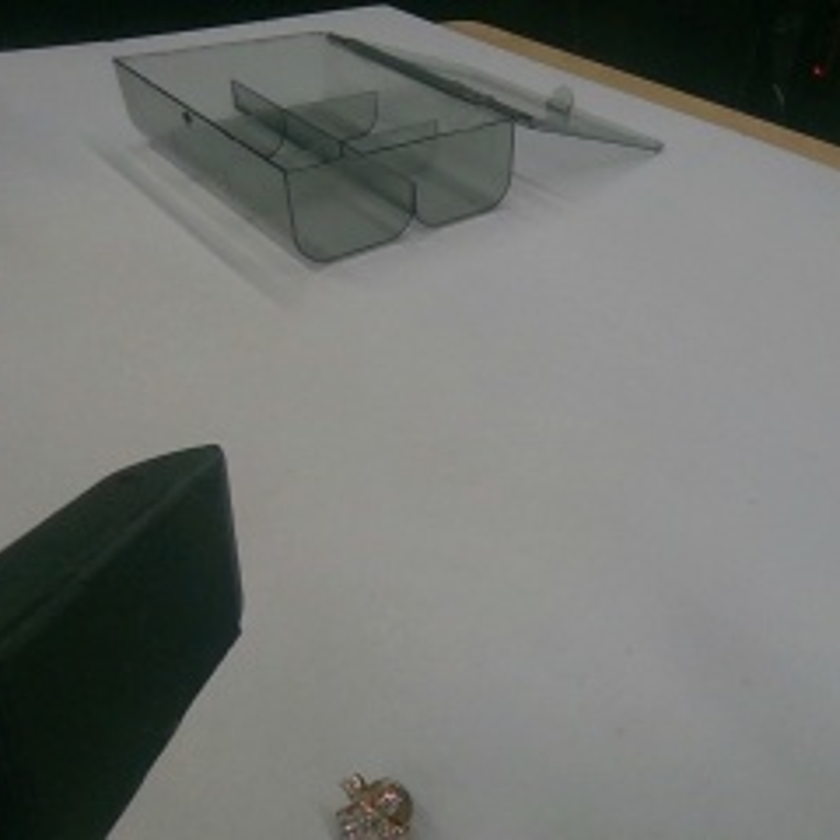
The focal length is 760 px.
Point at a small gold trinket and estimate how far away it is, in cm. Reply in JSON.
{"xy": [372, 806], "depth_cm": 15.6}
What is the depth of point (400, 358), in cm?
28.7
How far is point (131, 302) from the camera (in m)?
0.302
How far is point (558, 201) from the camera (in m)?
0.405
